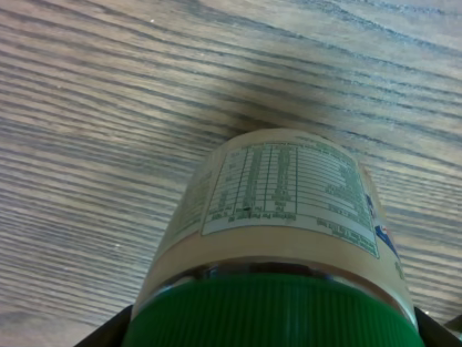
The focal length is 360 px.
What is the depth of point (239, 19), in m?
0.140
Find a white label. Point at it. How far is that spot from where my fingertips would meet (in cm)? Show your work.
Where the fingertips would meet: pixel (276, 325), depth ~ 9.5 cm
White label: pixel (288, 183), depth ~ 8.5 cm
Forward = object depth - fingertip depth = 8.5 - 9.5 = -1.0 cm
Right of the fingertips ~ 0.3 cm
Down from the fingertips ~ -3.7 cm
Total distance = sqrt(forward**2 + right**2 + down**2) = sqrt((-1.0)**2 + 0.3**2 + (-3.7)**2) = 3.8 cm
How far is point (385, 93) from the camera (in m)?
0.142
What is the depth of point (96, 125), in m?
0.152
